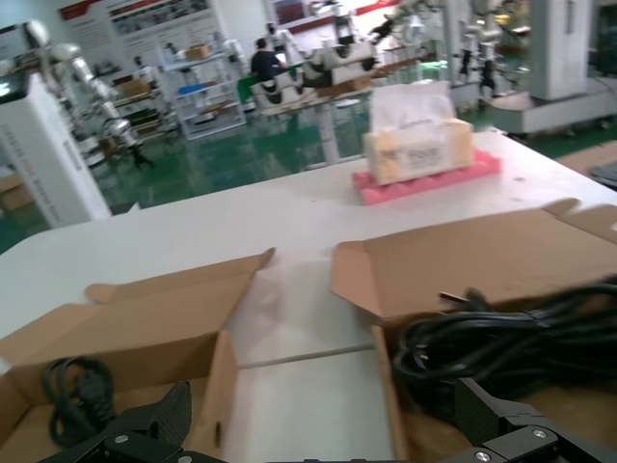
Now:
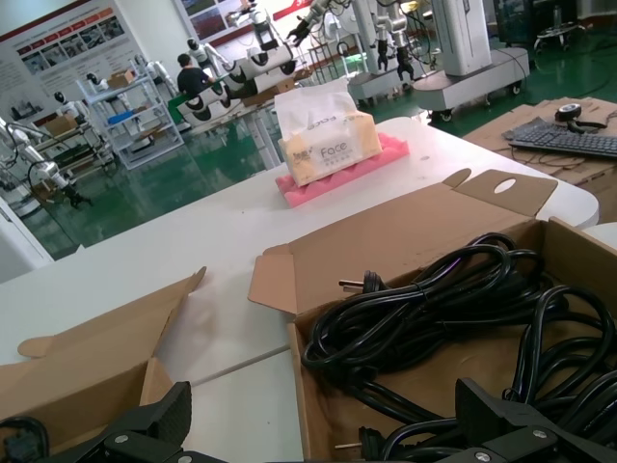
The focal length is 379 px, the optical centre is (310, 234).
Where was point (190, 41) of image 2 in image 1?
[269, 25]
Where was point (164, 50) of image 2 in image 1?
[243, 30]
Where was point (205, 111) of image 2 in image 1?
[277, 95]
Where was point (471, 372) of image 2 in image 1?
[581, 424]
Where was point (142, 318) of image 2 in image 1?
[208, 287]
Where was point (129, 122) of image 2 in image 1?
[197, 95]
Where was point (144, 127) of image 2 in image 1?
[210, 102]
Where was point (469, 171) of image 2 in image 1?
[575, 201]
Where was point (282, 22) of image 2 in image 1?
[363, 18]
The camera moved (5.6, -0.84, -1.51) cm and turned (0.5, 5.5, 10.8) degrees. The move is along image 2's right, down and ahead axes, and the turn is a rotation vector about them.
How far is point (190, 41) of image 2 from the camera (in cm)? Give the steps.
Match in image 1: (269, 25)
Lens distortion: small
With the camera's turn undone = (269, 25) rotated by (-0.5, -5.5, -10.8) degrees = (193, 40)
Parallax in x = 193 - 190 = 3 px, too small to triangulate
Depth ~ 521.5 cm
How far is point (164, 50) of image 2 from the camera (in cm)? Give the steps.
Match in image 1: (243, 30)
Lens distortion: small
With the camera's turn undone = (243, 30) rotated by (-0.5, -5.5, -10.8) degrees = (167, 49)
Parallax in x = 167 - 164 = 3 px, too small to triangulate
Depth ~ 528.9 cm
